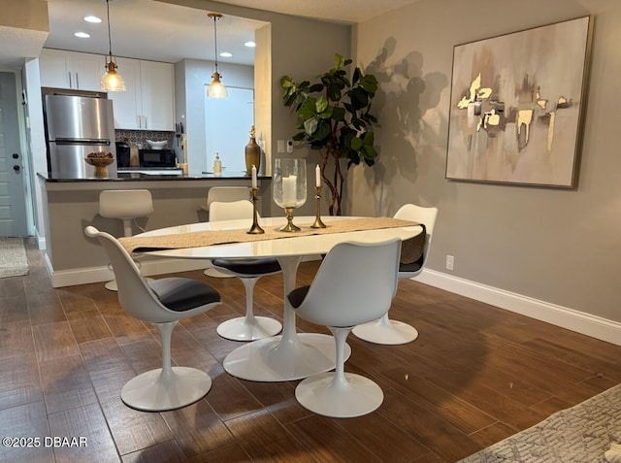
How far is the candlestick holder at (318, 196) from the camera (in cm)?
256.4
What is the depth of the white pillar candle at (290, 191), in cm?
228.3
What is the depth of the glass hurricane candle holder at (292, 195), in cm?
228.7
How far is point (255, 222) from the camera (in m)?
2.316
